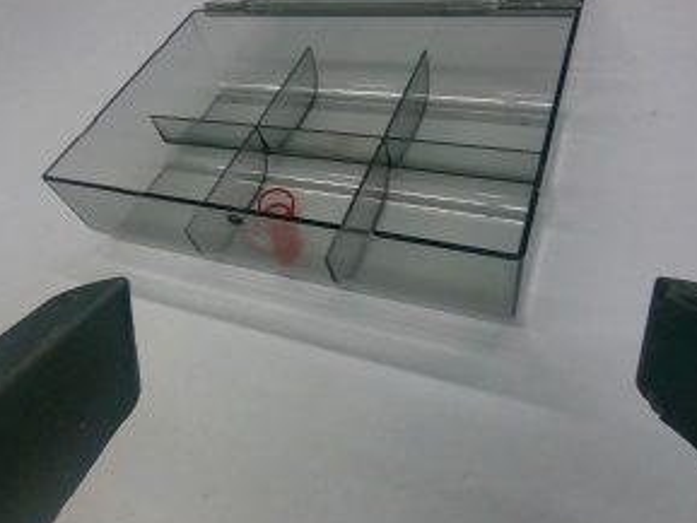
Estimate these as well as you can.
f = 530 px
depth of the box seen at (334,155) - 23.7 cm
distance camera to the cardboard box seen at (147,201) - No cardboard box in view
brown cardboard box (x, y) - No brown cardboard box visible
